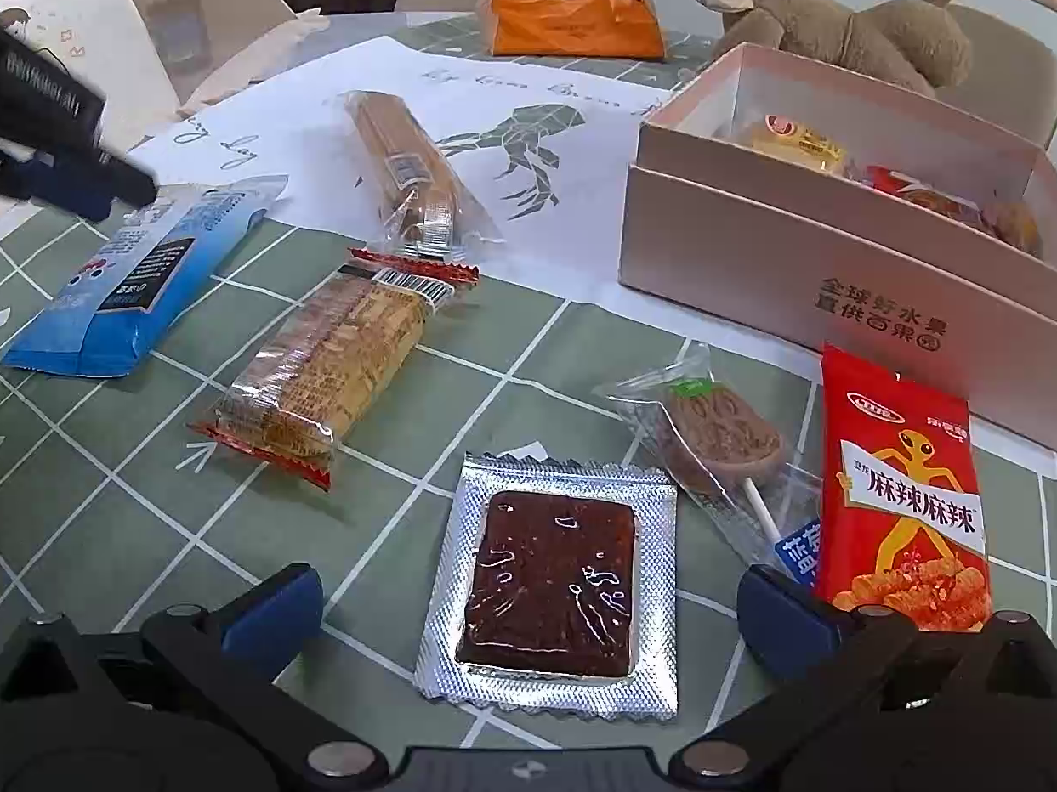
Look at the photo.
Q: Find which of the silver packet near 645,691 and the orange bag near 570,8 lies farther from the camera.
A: The orange bag
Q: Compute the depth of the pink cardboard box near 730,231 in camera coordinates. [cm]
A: Approx. 20.1cm
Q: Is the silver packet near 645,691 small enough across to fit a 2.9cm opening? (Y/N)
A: N
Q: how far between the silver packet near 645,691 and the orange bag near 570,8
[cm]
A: Approx. 53.4cm
